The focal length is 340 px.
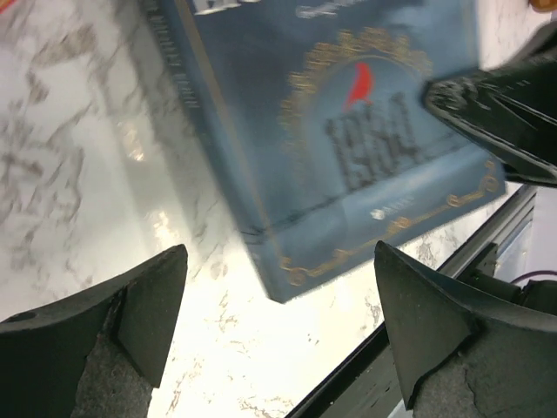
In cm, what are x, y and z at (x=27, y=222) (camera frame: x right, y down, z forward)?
(-10.7, 0.5, 14.0)

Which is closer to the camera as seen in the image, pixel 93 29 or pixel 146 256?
pixel 93 29

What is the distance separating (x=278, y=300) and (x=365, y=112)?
10.2 centimetres

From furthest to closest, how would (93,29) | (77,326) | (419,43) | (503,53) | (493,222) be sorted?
(493,222)
(503,53)
(419,43)
(93,29)
(77,326)

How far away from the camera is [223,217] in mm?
203

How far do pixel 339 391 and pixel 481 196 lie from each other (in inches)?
10.00

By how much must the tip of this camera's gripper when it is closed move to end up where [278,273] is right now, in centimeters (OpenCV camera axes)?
(-0.1, 1.2, 1.8)

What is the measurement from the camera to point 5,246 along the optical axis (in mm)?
137

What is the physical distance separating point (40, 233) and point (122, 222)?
0.03 meters

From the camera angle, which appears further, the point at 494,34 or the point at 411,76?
the point at 494,34

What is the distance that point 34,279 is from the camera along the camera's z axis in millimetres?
147

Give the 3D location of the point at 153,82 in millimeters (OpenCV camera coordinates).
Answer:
(-61, -60, 160)

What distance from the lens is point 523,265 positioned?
28.58 inches

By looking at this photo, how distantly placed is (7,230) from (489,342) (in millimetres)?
169

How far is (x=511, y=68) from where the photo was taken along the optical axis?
0.17m

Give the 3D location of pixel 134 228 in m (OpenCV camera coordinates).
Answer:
(-0.075, 0.009, 0.170)

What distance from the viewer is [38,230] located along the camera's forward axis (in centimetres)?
14.3

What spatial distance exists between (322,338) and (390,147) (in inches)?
7.71

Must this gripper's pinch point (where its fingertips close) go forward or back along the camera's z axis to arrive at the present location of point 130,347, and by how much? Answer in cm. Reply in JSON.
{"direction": "back", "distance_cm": 5.5}

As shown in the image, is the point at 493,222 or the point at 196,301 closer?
the point at 196,301

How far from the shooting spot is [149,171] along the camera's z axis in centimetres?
16.8

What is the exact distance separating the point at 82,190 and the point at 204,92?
0.231 feet

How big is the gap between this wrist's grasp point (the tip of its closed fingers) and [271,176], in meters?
0.04

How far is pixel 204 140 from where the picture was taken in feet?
0.52

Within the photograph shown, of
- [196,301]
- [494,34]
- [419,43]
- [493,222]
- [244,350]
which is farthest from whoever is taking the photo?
[493,222]

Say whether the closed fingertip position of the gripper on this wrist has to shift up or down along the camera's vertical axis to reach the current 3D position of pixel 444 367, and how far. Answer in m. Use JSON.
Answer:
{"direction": "down", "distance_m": 0.021}

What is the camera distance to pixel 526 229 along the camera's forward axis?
67.5 cm
